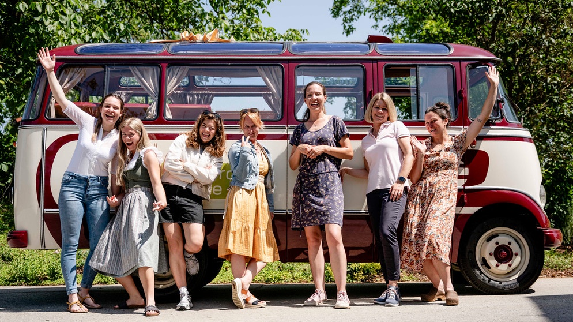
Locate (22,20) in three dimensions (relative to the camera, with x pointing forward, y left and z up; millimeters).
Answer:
(11617, 5122, 2720)

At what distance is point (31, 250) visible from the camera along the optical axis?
36.3 feet

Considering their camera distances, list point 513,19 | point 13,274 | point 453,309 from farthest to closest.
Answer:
point 513,19
point 13,274
point 453,309

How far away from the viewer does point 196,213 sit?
21.0ft

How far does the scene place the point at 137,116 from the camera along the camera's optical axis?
696 cm

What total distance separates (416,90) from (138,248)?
359cm

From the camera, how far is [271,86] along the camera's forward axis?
702cm

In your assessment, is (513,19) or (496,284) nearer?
(496,284)

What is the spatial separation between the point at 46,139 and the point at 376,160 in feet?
12.3

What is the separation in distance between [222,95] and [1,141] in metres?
8.35

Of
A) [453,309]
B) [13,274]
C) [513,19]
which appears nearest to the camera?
[453,309]

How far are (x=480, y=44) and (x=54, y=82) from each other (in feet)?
27.2

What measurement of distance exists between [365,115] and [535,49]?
588cm

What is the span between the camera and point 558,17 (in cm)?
1083

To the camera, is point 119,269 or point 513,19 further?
point 513,19

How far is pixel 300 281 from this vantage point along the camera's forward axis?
904 centimetres

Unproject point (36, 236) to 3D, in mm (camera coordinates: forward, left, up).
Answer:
(6855, 2858, -867)

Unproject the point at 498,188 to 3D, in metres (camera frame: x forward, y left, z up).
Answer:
(6.85, -2.43, -0.31)

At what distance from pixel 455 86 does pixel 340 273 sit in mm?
2569

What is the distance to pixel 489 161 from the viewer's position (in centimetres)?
688

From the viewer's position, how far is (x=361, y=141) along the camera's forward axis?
6789 millimetres

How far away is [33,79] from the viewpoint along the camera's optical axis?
723cm

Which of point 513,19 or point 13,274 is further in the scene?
point 513,19
